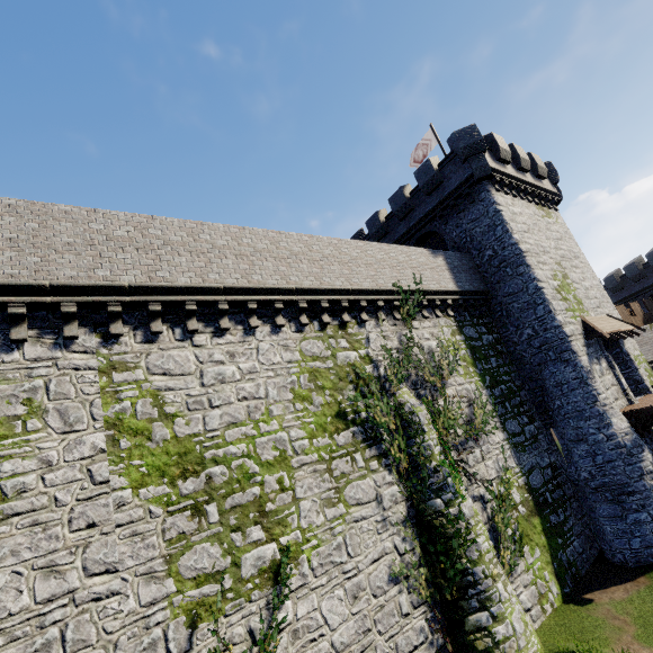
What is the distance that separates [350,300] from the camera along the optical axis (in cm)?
1453

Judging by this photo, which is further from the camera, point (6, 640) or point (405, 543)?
point (405, 543)

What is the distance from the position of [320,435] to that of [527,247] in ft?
53.3

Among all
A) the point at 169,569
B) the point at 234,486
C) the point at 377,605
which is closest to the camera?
the point at 169,569

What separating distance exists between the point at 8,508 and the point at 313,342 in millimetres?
8990

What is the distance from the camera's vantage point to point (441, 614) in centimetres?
1111

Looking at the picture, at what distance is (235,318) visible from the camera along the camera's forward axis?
38.5 feet

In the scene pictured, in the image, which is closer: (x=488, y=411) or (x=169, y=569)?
(x=169, y=569)

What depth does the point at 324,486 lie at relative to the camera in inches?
430

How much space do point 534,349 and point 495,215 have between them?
7700 mm

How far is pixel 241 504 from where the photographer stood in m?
9.41

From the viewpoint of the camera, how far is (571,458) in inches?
692

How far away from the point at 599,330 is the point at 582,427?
205 inches

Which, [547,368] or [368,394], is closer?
[368,394]

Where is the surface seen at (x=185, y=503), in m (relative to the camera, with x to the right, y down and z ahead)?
(-3.49, 4.38, 8.72)

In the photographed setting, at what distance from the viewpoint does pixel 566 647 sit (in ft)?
37.5

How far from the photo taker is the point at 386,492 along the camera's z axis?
12.0m

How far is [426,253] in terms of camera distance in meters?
19.0

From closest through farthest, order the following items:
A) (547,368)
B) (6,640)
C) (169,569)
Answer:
(6,640) → (169,569) → (547,368)

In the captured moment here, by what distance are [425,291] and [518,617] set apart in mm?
12528

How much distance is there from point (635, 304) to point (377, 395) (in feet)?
96.4

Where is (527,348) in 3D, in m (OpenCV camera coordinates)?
(10.73, 1.19, 19.51)

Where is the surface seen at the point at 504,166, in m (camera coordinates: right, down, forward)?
(10.94, -9.84, 22.61)
